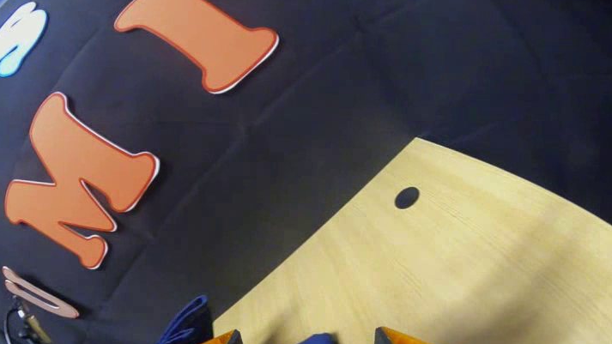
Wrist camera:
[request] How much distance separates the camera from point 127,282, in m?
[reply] 0.521 metres
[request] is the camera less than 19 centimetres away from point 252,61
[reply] no
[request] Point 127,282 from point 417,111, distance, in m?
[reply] 0.849 metres
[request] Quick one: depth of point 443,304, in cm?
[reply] 29.2 centimetres
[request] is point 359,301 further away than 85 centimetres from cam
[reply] no
